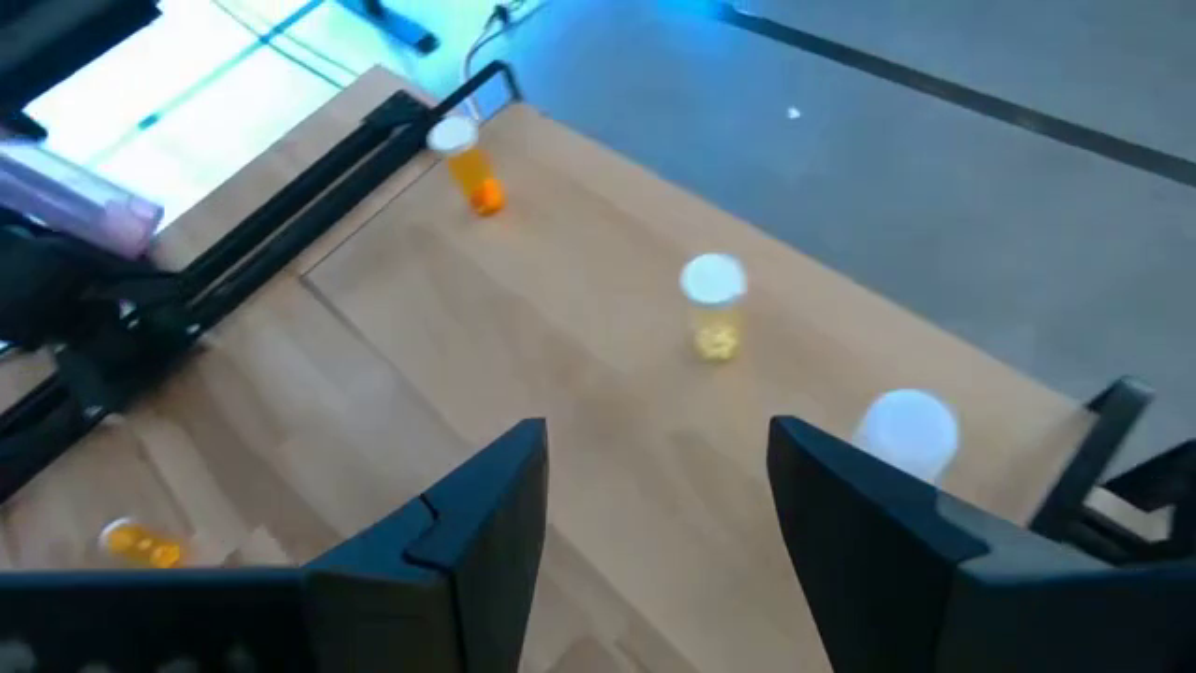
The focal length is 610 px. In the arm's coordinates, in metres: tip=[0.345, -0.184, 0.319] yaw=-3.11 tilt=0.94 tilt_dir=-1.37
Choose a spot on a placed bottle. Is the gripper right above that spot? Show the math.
Placed bottle: pixel (907, 432)
Going straight down, the gripper lands at: (727, 600)
Error right in the image ≈ 0.072 m
Error up in the image ≈ 0.045 m
Image right, in the arm's axes = (cos(yaw), sin(yaw)) = (cos(-3.11), sin(-3.11)) = (-1.000, -0.032)
Image up, in the arm's axes = (-sin(yaw), cos(yaw)) = (0.032, -1.000)
Move = error right × image right + error up × image up = 0.072 × (-1.000, -0.032) + 0.045 × (0.032, -1.000) = (-0.071, -0.047) m
Goal = tip + move = (0.345, -0.184) + (-0.071, -0.047) = (0.274, -0.231) m
Distance to move = √((-0.071)² + (-0.047)²) = 0.085 m
Lined up (within 0.02 m)? 0.085 ≥ 0.02, so no
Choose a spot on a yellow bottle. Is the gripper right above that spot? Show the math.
Yellow bottle: pixel (455, 133)
Going straight down, the gripper lands at: (727, 600)
Error right in the image ≈ -0.127 m
Error up in the image ≈ 0.242 m
Image right, in the arm's axes = (cos(yaw), sin(yaw)) = (cos(-3.11), sin(-3.11)) = (-1.000, -0.032)
Image up, in the arm's axes = (-sin(yaw), cos(yaw)) = (0.032, -1.000)
Move = error right × image right + error up × image up = -0.127 × (-1.000, -0.032) + 0.242 × (0.032, -1.000) = (0.135, -0.238) m
Goal = tip + move = (0.345, -0.184) + (0.135, -0.238) = (0.480, -0.422) m
Distance to move = √(0.135² + (-0.238)²) = 0.274 m
Lined up (within 0.02 m)? 0.274 ≥ 0.02, so no
